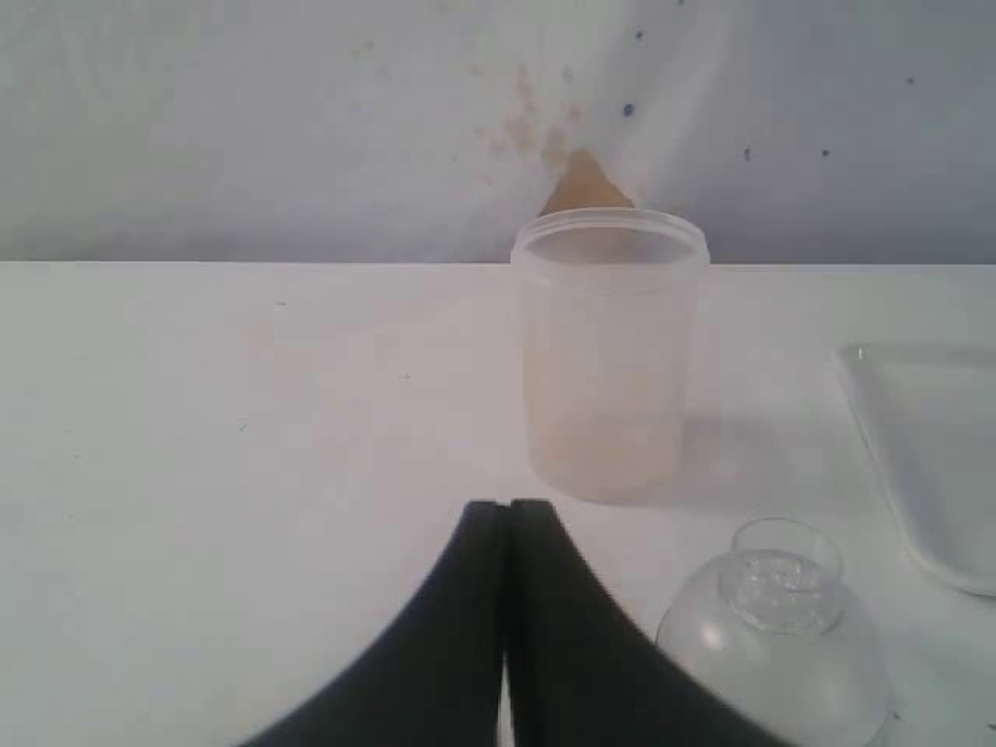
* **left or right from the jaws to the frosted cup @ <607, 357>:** right
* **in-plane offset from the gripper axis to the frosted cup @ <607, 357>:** right by 5 cm and down by 6 cm
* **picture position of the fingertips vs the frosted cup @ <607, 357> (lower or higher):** lower
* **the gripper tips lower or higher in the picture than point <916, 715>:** higher
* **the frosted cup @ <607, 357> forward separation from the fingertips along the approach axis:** 24 cm
